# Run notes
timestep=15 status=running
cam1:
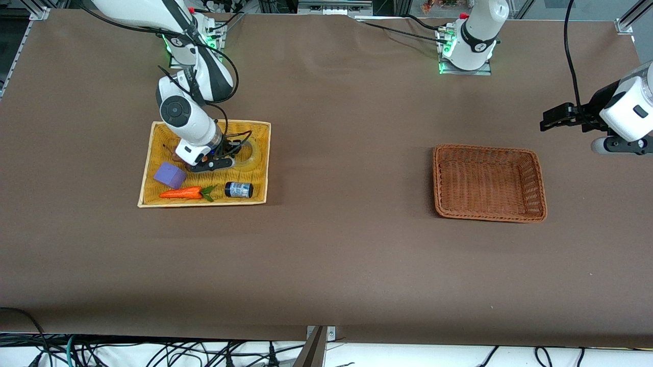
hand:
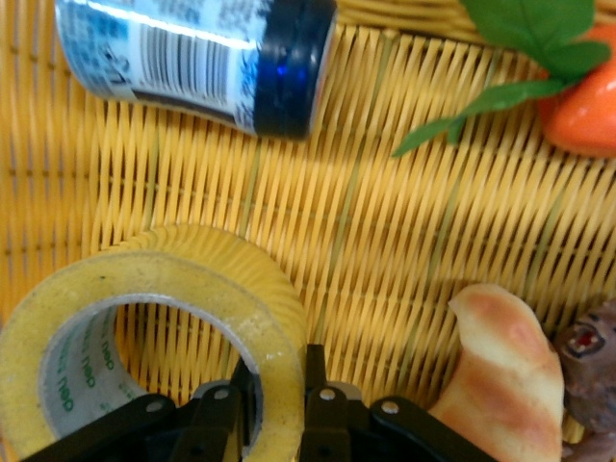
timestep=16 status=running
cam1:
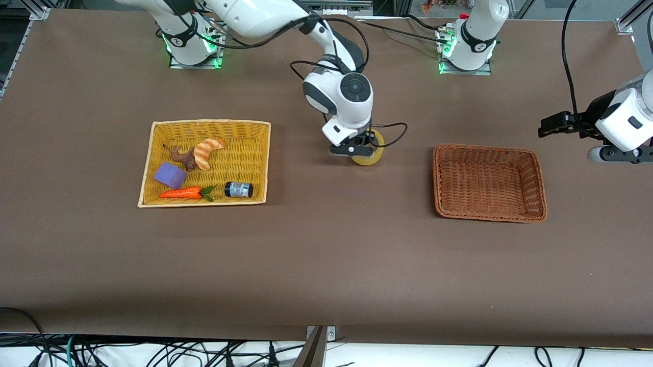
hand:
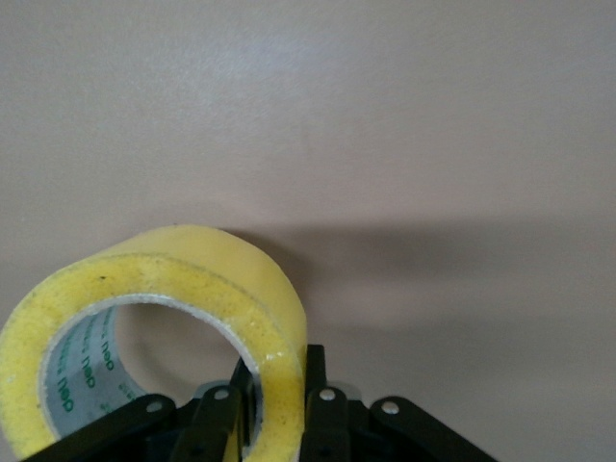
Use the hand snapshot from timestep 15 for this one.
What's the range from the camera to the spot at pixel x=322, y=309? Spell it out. Eighteen centimetres.
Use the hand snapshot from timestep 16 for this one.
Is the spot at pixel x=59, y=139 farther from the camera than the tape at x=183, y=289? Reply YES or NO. YES.
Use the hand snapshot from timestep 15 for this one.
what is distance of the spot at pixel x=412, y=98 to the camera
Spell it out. Fifteen centimetres.
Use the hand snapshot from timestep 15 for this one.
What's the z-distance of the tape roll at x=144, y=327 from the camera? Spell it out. Nineteen centimetres.
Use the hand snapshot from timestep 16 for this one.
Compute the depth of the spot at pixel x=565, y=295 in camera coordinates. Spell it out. Twenty centimetres.
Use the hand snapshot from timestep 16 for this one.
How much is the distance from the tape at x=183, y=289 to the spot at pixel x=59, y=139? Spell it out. Twelve centimetres.
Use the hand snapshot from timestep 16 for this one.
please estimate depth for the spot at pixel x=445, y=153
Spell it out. Nineteen centimetres.
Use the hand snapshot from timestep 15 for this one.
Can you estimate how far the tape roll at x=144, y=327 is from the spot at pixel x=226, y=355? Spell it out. Four centimetres.
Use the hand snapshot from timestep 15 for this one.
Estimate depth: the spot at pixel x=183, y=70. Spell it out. Eleven centimetres.
